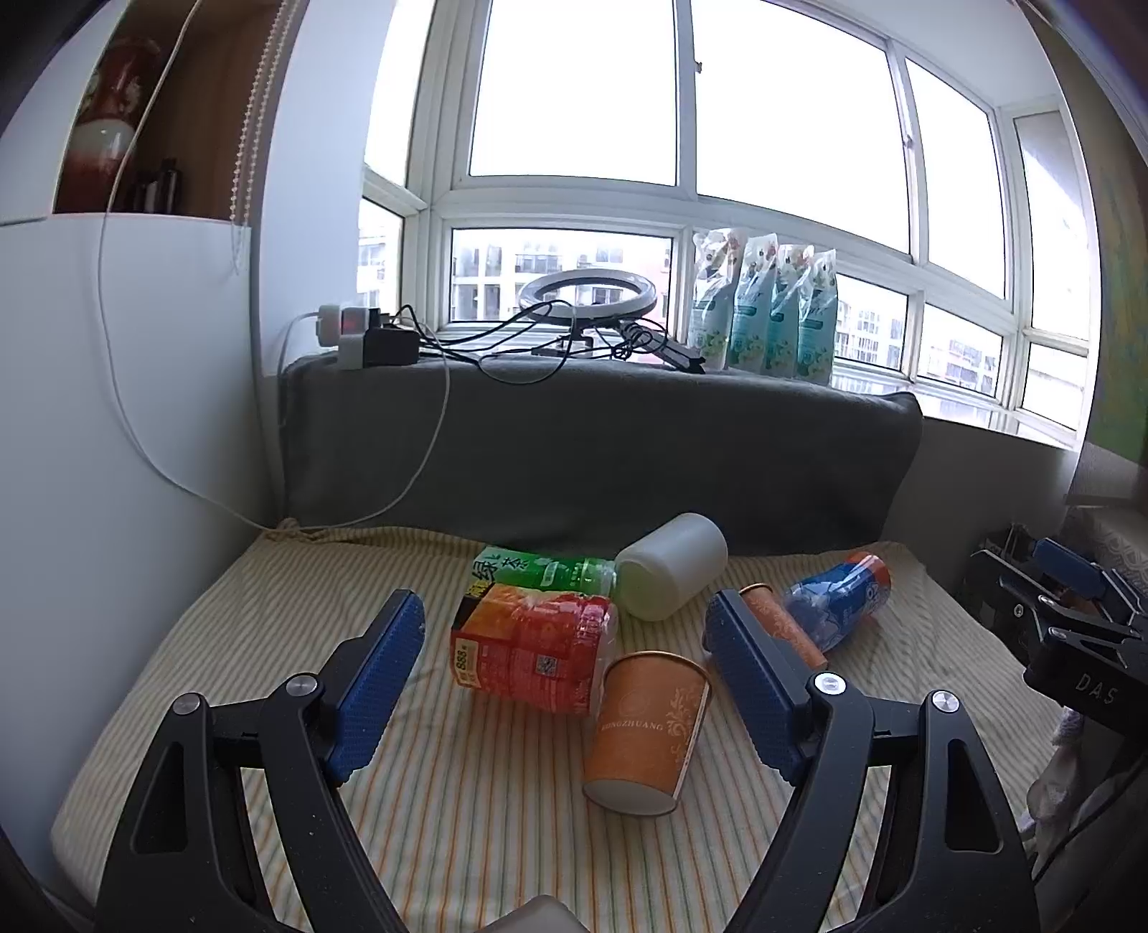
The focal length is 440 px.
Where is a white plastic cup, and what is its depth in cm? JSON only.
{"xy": [679, 558], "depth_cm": 35.0}
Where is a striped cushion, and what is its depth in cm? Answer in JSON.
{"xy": [472, 814], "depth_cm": 19.0}
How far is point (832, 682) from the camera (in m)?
0.069
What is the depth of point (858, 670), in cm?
28.9
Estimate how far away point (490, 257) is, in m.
1.123
